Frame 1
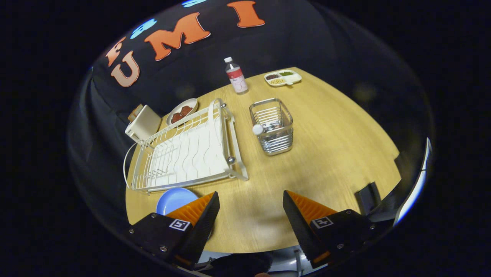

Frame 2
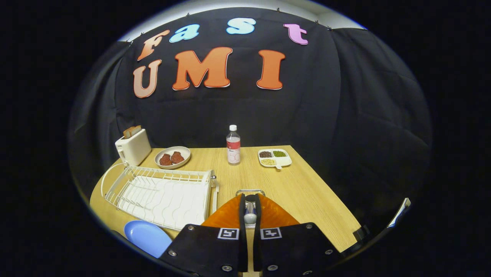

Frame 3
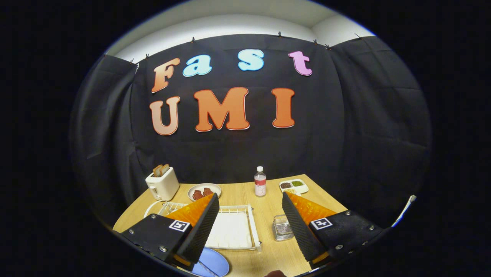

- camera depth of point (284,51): 26.5 in
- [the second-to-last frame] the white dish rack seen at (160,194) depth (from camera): 12.4 in
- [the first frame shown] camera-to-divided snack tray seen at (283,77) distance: 18.4 in
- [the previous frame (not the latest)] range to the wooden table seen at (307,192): 15.1 in
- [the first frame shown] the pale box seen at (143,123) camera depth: 17.4 in
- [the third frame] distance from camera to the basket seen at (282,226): 13.4 in
